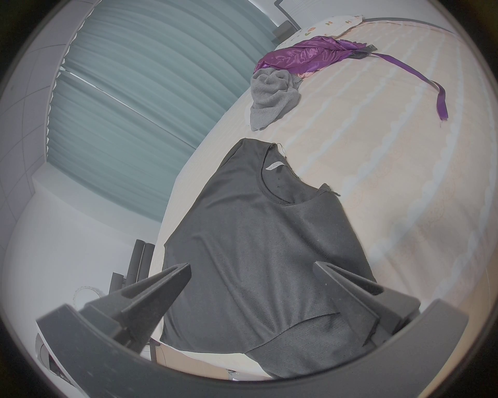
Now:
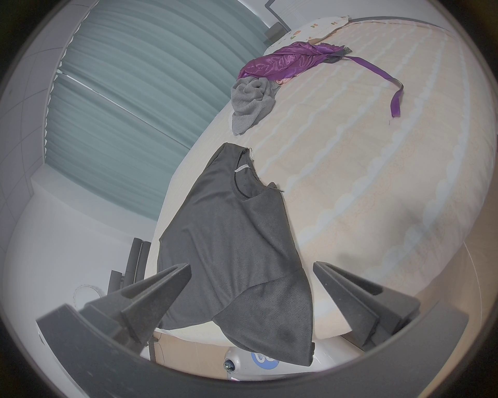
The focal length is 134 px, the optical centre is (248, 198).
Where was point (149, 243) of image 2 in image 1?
[152, 246]
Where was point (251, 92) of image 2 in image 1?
[275, 82]
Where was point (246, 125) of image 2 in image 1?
[268, 119]
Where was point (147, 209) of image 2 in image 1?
[151, 210]
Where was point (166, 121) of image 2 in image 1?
[172, 119]
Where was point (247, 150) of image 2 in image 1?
[275, 146]
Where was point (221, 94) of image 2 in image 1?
[228, 93]
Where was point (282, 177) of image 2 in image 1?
[334, 177]
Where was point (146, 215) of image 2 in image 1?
[150, 217]
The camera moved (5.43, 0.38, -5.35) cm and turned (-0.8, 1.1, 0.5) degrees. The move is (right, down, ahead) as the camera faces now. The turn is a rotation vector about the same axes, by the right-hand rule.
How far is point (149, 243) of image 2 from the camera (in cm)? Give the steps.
Match in image 1: (152, 246)
Lens distortion: too large to triangulate
Depth by eye ≈ 189.8 cm
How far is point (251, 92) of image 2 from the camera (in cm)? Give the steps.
Match in image 1: (275, 82)
Lens distortion: too large to triangulate
Depth by eye ≈ 33.5 cm
